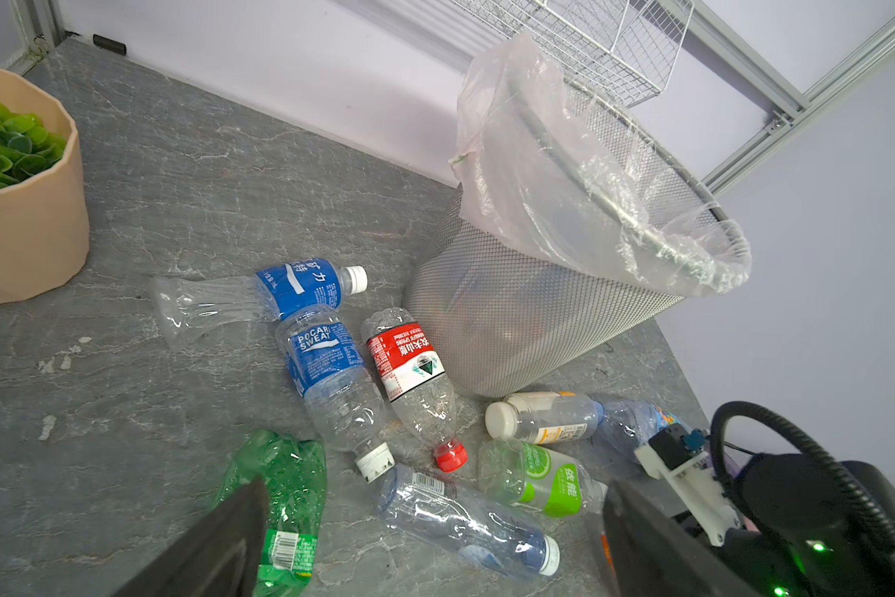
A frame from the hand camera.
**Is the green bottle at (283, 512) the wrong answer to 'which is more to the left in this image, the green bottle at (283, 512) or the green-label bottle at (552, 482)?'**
no

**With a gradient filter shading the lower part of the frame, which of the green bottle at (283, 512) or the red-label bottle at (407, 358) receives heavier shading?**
the green bottle

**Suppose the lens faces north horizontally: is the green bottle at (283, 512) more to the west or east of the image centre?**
west

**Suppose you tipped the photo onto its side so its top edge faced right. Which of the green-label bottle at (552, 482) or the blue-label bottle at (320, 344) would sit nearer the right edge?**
the blue-label bottle

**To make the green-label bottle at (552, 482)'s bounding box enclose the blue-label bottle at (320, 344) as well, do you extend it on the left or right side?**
left

